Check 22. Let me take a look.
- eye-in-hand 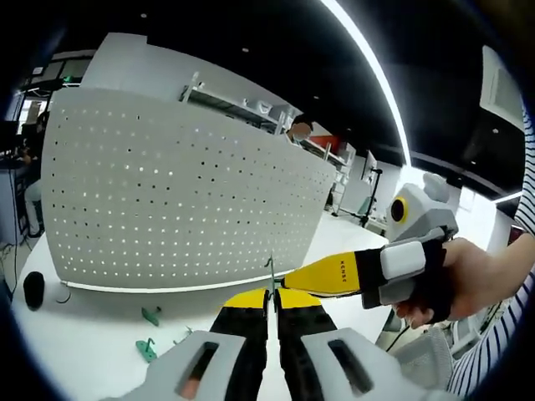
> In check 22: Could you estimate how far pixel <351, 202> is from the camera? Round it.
About 462 centimeters.
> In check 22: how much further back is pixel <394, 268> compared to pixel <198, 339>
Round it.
About 4 centimeters.
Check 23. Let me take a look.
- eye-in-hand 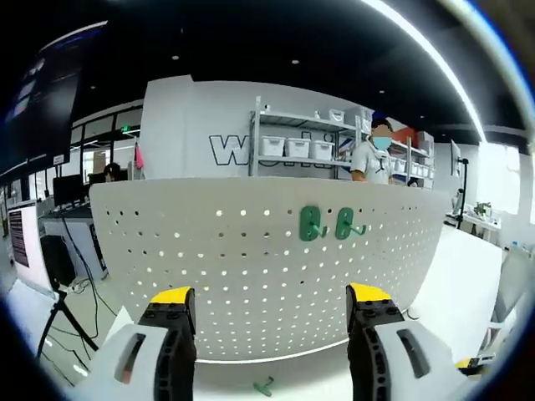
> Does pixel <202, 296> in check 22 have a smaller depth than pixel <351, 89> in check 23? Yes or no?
Yes.
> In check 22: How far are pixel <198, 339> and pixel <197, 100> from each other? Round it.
About 278 centimeters.
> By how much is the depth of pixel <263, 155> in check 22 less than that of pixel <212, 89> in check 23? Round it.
184 centimeters.
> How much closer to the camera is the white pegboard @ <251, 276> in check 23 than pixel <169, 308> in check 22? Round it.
6 centimeters.
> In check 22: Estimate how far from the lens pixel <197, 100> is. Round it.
About 209 centimeters.
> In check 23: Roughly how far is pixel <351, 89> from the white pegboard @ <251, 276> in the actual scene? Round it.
About 331 centimeters.
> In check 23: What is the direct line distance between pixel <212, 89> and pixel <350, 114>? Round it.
About 219 centimeters.
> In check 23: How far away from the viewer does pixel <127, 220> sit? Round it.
About 17 centimeters.
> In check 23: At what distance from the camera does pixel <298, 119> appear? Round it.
About 219 centimeters.
